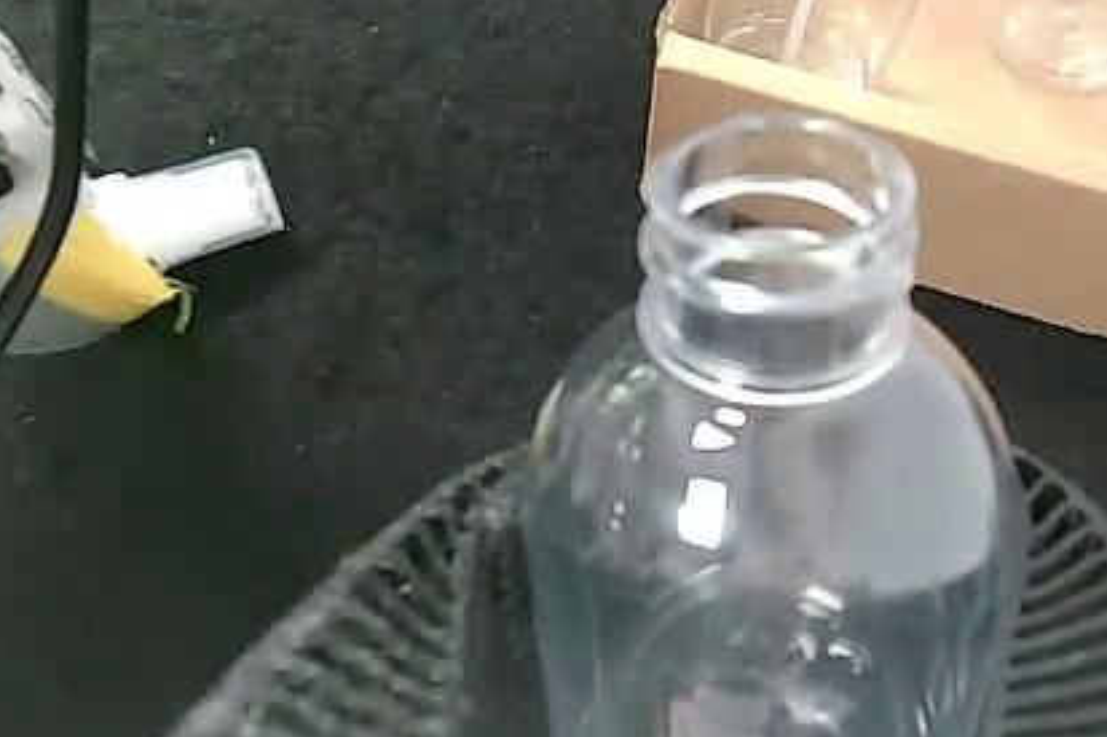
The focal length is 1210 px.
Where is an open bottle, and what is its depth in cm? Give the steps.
Pixel: (773, 639)
Opposite edges: (524, 537), (1009, 537)
Apparent size = 1009 − 524 = 485 px
Physical size ≈ 4.4 cm
Distance = focal length × physical size ÷ apparent size = 1210 × 4.4 ÷ 485 = 11.0 cm
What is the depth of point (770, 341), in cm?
10.0
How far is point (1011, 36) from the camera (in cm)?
30.0
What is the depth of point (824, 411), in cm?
10.2
